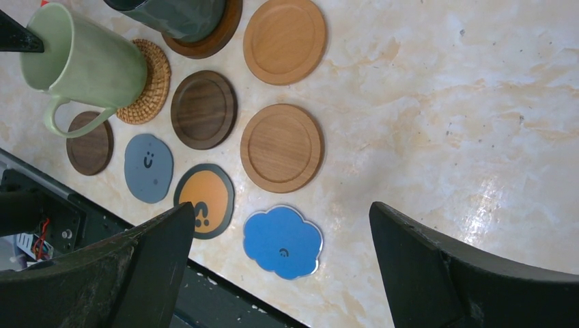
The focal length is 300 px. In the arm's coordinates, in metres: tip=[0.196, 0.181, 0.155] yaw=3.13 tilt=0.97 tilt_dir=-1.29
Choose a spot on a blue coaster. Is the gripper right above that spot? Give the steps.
Blue coaster: at (282, 242)
Going straight down, the gripper lands at: (341, 193)
Offset right in the image ≈ -0.062 m
Offset up in the image ≈ -0.052 m
Image right, in the arm's axes = (cos(yaw), sin(yaw)) = (cos(3.13), sin(3.13)) = (-1.000, 0.012)
Image up, in the arm's axes = (-sin(yaw), cos(yaw)) = (-0.012, -1.000)
Move = offset right × image right + offset up × image up = -0.062 × (-1.000, 0.012) + (-0.052) × (-0.012, -1.000) = (0.063, 0.051) m
Target = tip + move = (0.196, 0.181) + (0.063, 0.051) = (0.259, 0.232) m
Distance to move = √(0.063² + 0.051²) = 0.081 m
Lined up (within 0.02 m)? 0.081 ≥ 0.02, so no
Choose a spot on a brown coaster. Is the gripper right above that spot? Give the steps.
Brown coaster: at (135, 114)
Going straight down, the gripper lands at: (341, 193)
Offset right in the image ≈ -0.261 m
Offset up in the image ≈ 0.094 m
Image right, in the arm's axes = (cos(yaw), sin(yaw)) = (cos(3.13), sin(3.13)) = (-1.000, 0.012)
Image up, in the arm's axes = (-sin(yaw), cos(yaw)) = (-0.012, -1.000)
Move = offset right × image right + offset up × image up = -0.261 × (-1.000, 0.012) + 0.094 × (-0.012, -1.000) = (0.260, -0.097) m
Target = tip + move = (0.196, 0.181) + (0.260, -0.097) = (0.456, 0.084) m
Distance to move = √(0.260² + (-0.097)²) = 0.278 m
Lined up (within 0.02 m)? 0.278 ≥ 0.02, so no
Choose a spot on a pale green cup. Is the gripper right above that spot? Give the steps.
Pale green cup: at (89, 67)
Going straight down, the gripper lands at: (341, 193)
Offset right in the image ≈ -0.230 m
Offset up in the image ≈ 0.121 m
Image right, in the arm's axes = (cos(yaw), sin(yaw)) = (cos(3.13), sin(3.13)) = (-1.000, 0.012)
Image up, in the arm's axes = (-sin(yaw), cos(yaw)) = (-0.012, -1.000)
Move = offset right × image right + offset up × image up = -0.230 × (-1.000, 0.012) + 0.121 × (-0.012, -1.000) = (0.229, -0.124) m
Target = tip + move = (0.196, 0.181) + (0.229, -0.124) = (0.425, 0.057) m
Distance to move = √(0.229² + (-0.124)²) = 0.260 m
Lined up (within 0.02 m)? 0.260 ≥ 0.02, so no
